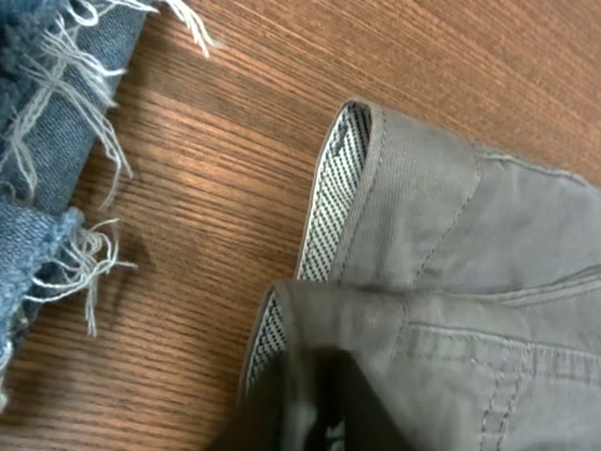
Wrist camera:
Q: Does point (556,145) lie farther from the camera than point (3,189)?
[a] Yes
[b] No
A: [a]
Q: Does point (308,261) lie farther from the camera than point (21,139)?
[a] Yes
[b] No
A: [a]
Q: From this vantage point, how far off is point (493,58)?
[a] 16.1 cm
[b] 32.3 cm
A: [a]
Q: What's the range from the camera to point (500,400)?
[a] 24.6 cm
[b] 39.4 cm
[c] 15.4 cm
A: [c]
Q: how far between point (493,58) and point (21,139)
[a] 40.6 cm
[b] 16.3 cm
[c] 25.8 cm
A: [b]
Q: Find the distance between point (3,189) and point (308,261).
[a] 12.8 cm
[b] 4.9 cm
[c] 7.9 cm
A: [c]
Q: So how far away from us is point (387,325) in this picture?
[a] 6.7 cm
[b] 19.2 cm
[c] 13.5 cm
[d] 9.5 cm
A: [c]
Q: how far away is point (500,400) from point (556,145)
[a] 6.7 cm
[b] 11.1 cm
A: [b]
